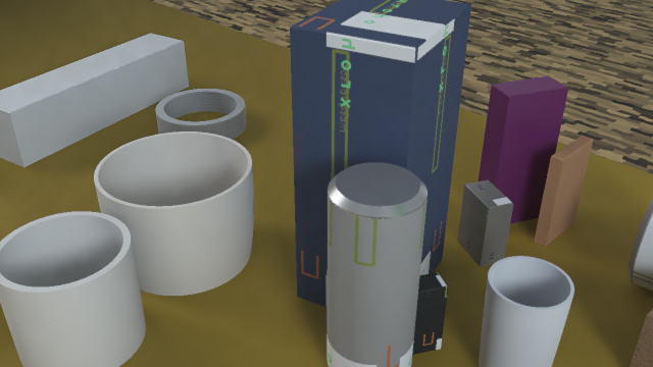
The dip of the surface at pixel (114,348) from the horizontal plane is 89°.
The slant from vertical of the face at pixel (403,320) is 0°.
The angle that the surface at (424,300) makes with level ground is 90°.
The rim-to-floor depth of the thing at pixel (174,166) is 0.076 meters.
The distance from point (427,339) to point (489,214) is 0.110 meters.
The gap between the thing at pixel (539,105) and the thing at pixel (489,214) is 0.014 meters.
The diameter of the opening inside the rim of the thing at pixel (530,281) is 0.044 meters.
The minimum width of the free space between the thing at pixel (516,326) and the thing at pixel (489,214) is 0.078 meters.
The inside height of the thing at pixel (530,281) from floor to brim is 0.068 meters.
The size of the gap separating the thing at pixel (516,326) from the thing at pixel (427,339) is 0.022 meters.
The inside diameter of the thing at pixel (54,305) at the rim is 0.073 meters.
